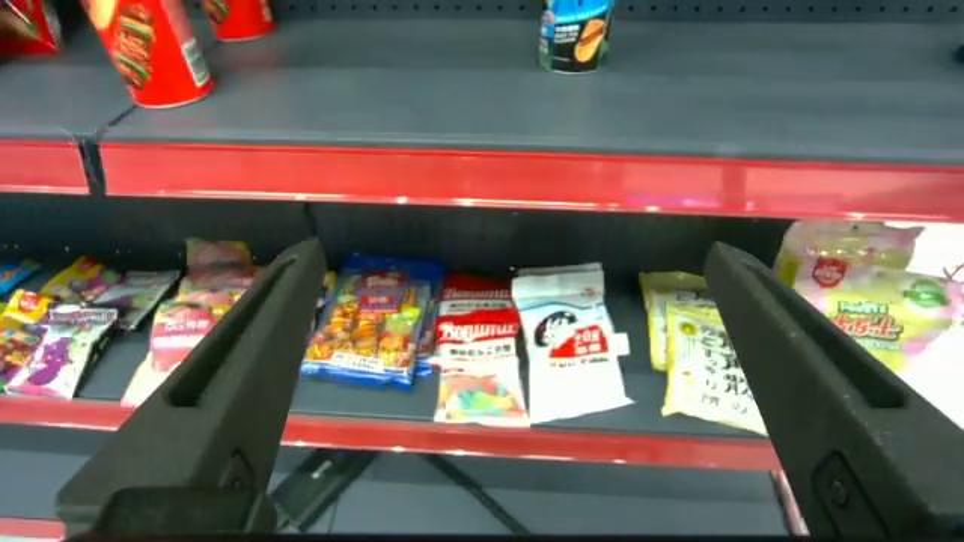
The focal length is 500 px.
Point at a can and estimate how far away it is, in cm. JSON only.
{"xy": [142, 27], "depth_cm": 38.4}
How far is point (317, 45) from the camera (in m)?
0.53
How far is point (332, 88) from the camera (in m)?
0.44
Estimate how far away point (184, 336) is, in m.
0.73
